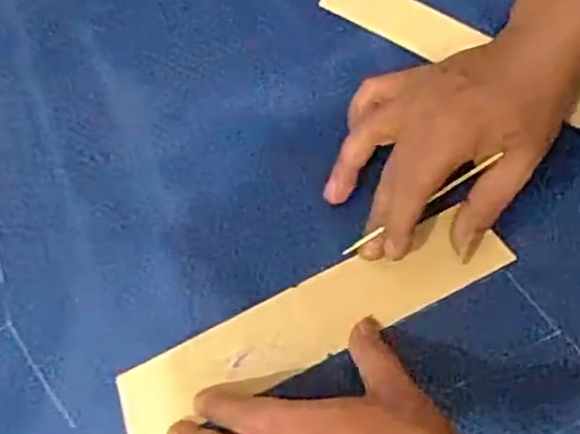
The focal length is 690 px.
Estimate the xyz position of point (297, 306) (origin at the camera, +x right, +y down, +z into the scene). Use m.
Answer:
(0.005, 0.053, 0.410)

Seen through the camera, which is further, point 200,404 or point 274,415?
point 200,404

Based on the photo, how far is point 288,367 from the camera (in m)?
0.402

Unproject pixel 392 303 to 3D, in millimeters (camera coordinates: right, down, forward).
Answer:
(61, 51, 406)

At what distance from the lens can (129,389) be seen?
40.5cm

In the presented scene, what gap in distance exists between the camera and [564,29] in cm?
37.2

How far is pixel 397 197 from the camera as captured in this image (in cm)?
38.7

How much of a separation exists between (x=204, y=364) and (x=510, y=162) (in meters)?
0.211

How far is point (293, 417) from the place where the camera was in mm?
337

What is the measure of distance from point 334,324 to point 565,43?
20.5cm

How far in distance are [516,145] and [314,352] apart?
166mm

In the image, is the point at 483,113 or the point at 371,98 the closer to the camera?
the point at 483,113

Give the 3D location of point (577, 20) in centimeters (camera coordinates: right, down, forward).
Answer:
(15.8, -10.8, 36.9)

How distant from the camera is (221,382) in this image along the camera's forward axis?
404mm

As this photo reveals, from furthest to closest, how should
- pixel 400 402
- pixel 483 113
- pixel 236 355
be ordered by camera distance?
pixel 236 355, pixel 483 113, pixel 400 402

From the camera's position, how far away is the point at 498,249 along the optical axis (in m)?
0.405

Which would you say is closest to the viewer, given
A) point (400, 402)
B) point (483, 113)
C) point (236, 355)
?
point (400, 402)

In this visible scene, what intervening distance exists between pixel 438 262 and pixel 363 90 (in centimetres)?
11.3

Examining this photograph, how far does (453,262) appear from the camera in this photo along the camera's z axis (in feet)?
1.331

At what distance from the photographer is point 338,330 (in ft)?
1.329

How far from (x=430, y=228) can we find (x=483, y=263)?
0.037m
